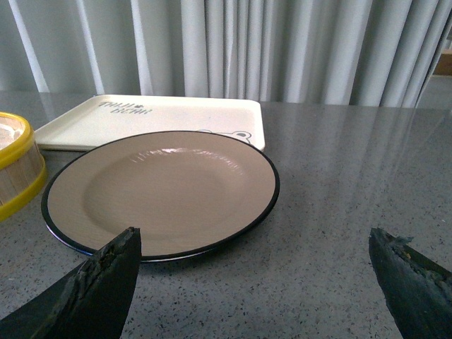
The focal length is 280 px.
Quick one: lateral offset from the jaws to the plate near x=195, y=188? In inches, please.
1.7 in to the left
fingertips to the plate near x=195, y=188, forward component along the approach axis only? In inches, please.
roughly 7.5 in
